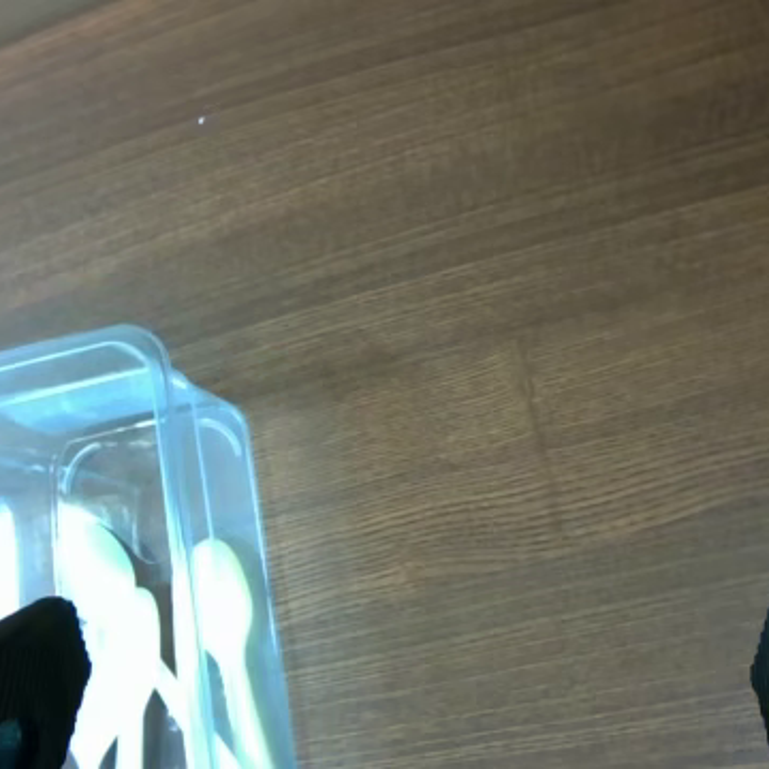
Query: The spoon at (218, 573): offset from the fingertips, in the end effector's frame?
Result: 9.8 centimetres left, 15.3 centimetres down, 19.5 centimetres forward
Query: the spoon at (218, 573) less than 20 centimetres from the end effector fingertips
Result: Nope
